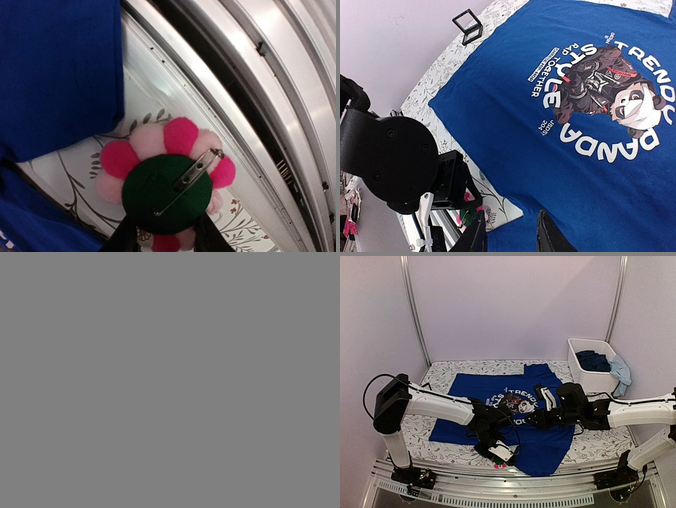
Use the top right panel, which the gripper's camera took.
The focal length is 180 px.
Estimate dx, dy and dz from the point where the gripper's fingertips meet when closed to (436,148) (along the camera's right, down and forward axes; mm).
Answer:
(-53, -36, 26)

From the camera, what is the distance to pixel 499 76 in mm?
366

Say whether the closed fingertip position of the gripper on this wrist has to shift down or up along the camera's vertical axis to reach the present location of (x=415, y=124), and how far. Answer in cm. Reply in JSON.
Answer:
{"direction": "up", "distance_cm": 5.3}

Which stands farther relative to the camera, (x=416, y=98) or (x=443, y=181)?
(x=416, y=98)

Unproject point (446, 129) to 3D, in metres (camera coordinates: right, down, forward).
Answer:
(-0.134, 0.009, 0.374)

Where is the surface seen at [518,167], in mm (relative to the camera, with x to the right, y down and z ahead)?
(14, 63, 261)

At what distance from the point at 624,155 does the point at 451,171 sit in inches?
8.42

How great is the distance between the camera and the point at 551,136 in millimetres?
257

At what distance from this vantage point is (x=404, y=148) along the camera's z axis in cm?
10.1

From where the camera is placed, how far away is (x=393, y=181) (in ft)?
0.309

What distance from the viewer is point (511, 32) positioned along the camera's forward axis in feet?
1.389

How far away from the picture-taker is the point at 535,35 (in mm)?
375

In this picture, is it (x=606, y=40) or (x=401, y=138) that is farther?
(x=606, y=40)

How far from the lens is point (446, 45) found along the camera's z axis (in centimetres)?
61.4

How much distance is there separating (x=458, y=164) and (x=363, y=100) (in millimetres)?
128

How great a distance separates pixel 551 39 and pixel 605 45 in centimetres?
11.9

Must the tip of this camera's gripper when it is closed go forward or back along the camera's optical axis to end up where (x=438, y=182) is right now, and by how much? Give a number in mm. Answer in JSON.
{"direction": "forward", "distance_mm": 99}

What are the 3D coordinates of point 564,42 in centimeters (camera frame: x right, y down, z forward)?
(11.3, -17.0, 32.6)

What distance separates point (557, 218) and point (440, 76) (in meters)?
0.487

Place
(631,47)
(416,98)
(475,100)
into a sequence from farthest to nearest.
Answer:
(416,98) > (475,100) > (631,47)

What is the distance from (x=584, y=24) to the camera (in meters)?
0.320

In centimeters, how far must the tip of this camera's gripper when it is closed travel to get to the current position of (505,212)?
16.7

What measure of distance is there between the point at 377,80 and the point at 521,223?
2.122 feet

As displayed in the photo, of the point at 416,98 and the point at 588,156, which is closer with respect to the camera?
the point at 588,156

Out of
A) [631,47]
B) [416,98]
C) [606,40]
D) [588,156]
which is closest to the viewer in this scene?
[588,156]

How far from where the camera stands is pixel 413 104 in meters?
0.521

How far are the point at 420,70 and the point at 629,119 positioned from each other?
668 mm
